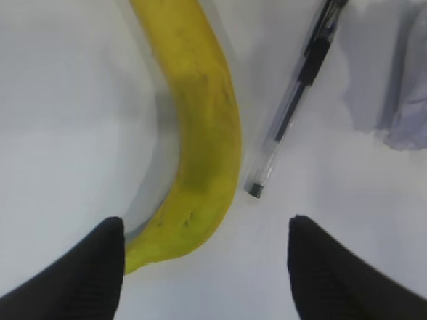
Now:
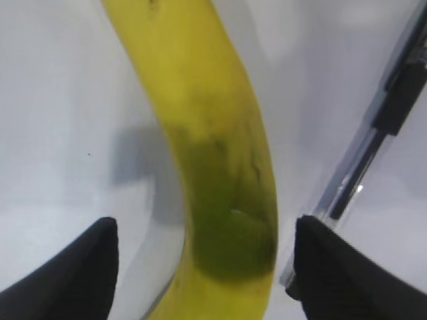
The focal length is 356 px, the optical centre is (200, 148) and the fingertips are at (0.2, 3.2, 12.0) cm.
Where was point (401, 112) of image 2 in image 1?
[314, 69]
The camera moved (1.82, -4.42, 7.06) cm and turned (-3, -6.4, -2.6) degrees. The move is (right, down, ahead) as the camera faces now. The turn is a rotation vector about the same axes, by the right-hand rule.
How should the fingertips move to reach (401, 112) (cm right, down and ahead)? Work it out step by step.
Same point in image 1: (314, 69)
Lens distortion: small
With the camera's turn undone = (314, 69) rotated by (3, 6.4, 2.6) degrees = (366, 52)
Disparity in y = 52 - 112 = -60 px
Pixels from centre = 52 - 148 = -96 px
Depth = (focal length × move down - pixels from centre × move ahead) / disparity = (356 × (-4.42) - (-96) × 7.06) / (-60) = (-1573.52 - (-677.76)) / (-60) = -895.76 / (-60) = 14.9 cm
Right of the camera = (x - centre x) × depth / focal length = (401 - 200) × 14.9 / 356 = 8.4 cm
Down from the camera = (y - centre y) × depth / focal length = (112 - 148) × 14.9 / 356 = -1.5 cm
Offset = (right, down, depth) - fingertips = (8.4, -1.5, 14.9) - (0.2, 3.2, 12.0) = (8.2, -4.7, 2.9) cm
If I closed now, would that point be between the fingertips? no
